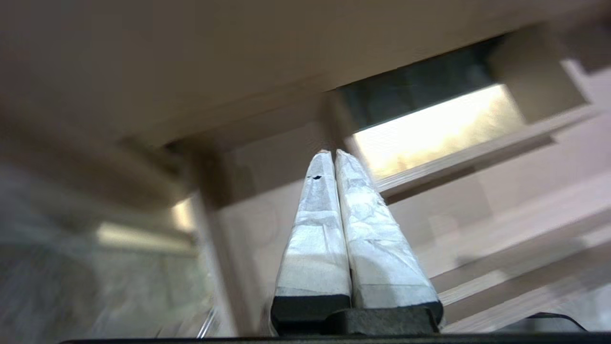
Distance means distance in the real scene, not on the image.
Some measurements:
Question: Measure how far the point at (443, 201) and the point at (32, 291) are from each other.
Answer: Approx. 62.4cm

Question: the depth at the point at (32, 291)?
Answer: Approx. 31.3cm

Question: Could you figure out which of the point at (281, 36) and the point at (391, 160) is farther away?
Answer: The point at (391, 160)

